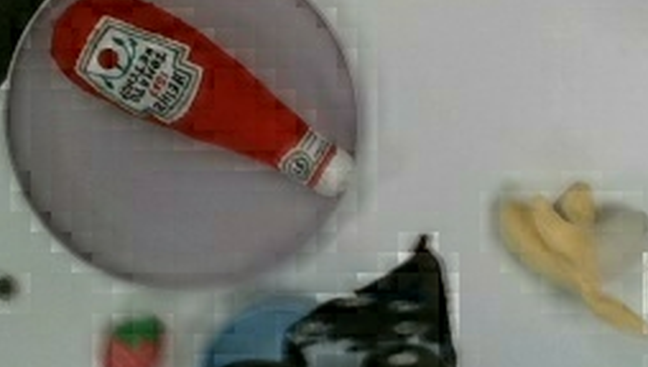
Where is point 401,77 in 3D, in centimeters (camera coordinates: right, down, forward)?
(5.8, -8.0, 58.5)

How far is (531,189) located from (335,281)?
16.2cm

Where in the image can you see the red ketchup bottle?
(190, 98)

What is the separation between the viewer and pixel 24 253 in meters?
0.607

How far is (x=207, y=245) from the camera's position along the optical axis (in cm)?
59.6

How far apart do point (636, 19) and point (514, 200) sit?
6.44 inches

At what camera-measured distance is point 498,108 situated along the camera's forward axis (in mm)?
576

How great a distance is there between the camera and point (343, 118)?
0.586m

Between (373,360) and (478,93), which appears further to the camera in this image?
(478,93)

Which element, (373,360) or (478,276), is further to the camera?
(478,276)

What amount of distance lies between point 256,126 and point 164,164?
4.06 inches

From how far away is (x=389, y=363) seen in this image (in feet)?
0.355

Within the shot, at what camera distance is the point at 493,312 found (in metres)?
0.582

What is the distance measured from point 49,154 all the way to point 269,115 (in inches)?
6.92

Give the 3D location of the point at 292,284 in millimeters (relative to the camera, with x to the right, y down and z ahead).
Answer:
(-23, 75, 594)

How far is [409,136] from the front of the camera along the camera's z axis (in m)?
0.584

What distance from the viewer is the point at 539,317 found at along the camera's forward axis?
57.9 centimetres
